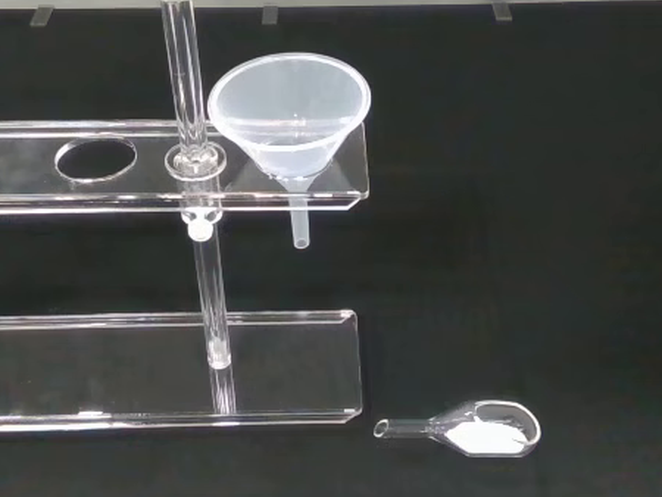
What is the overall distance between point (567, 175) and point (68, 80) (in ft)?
1.65

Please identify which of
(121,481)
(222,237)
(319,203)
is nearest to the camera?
(319,203)

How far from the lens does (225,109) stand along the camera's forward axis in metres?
0.49

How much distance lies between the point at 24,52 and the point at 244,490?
59.4 centimetres

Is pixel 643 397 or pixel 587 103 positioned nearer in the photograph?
pixel 643 397

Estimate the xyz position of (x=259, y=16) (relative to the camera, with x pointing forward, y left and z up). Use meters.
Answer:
(1.020, 0.082, 0.266)

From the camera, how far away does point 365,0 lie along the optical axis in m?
1.20

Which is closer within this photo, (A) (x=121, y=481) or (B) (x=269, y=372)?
(A) (x=121, y=481)

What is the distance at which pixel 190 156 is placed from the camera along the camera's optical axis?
1.659 feet

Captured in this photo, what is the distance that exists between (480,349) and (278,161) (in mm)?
255

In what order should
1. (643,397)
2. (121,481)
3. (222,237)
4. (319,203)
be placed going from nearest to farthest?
(319,203)
(121,481)
(643,397)
(222,237)

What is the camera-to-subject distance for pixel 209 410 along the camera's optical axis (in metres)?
0.61

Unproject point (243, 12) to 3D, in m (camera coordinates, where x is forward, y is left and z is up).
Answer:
(1.025, 0.101, 0.272)

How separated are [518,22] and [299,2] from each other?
0.33 m

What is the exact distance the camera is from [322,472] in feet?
1.89

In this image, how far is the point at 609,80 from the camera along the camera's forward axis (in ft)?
3.05

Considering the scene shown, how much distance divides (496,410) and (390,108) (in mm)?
382

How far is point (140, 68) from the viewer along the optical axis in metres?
0.93

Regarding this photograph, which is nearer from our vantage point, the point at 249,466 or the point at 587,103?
the point at 249,466

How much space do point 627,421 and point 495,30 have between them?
536 millimetres

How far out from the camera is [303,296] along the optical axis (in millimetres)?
691

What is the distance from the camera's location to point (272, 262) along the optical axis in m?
0.72

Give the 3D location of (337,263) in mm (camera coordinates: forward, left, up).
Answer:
(718, -5, -12)
